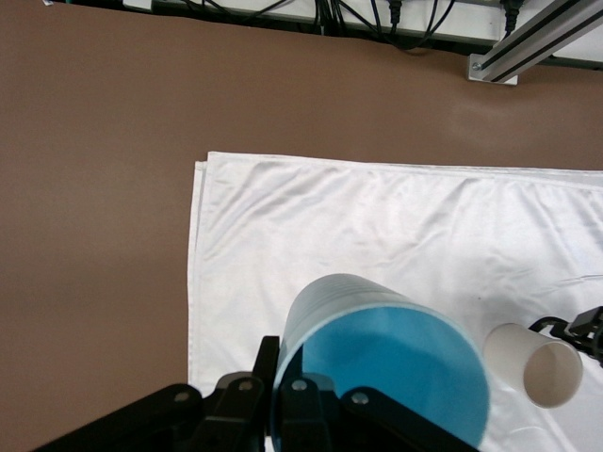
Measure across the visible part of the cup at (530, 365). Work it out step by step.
True size ~ 8.1 cm
Endpoints: (518, 390), (545, 336)
Apparent size = sqrt((545 - 518)**2 + (390 - 336)**2) = 60 px
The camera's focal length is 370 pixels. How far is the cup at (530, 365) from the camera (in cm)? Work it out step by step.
Distance from the camera = focal length * true size / apparent size = 370 * 8.1 / 60 = 50.0 cm
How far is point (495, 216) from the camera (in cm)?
56.6
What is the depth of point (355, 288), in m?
0.17
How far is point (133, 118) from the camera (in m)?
0.52
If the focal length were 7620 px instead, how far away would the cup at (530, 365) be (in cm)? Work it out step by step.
Distance from the camera = focal length * true size / apparent size = 7620 * 8.1 / 60 = 1028.7 cm
